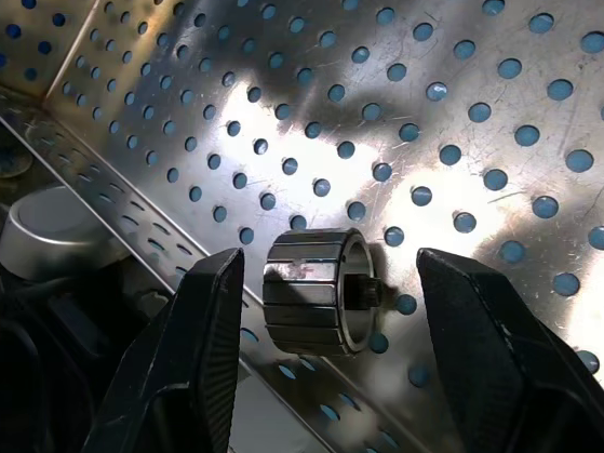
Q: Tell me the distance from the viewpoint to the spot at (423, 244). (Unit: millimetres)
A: ~127 millimetres
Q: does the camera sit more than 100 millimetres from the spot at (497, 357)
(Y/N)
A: N
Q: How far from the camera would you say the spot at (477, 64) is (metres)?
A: ~0.126 metres
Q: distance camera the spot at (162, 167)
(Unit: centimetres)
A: ~17.8 centimetres
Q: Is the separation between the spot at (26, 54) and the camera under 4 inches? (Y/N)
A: N
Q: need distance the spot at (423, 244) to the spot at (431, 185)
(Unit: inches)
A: ~0.7 inches
